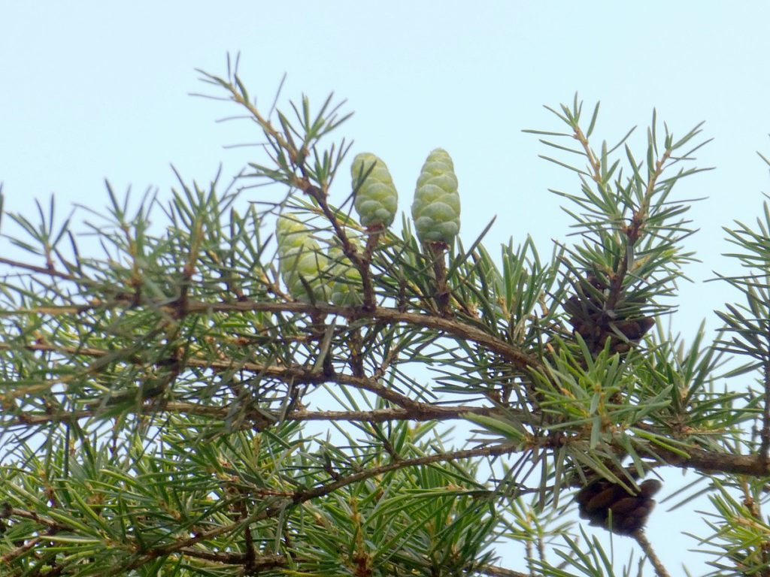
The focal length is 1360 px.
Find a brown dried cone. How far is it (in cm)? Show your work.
Position in the image: (604, 318)
Endpoints: (572, 295), (638, 342)
Size in pixels = √((638 − 572)² + (342 − 295)²) = 81 px
Physical size ≈ 2.6 cm
Distance from the camera = focal length × physical size ÷ size in pixels = 1360 × 2.6 ÷ 81 = 43.7 cm
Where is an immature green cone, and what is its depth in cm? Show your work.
Position in the image: (437, 200)
Endpoints: (436, 242), (438, 149)
Size in pixels = √((438 − 436)² + (242 − 149)²) = 93 px
Physical size ≈ 2.8 cm
Distance from the camera = focal length × physical size ÷ size in pixels = 1360 × 2.8 ÷ 93 = 40.9 cm
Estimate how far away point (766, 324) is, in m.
0.45
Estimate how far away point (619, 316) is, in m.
0.45
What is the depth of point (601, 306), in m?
0.45
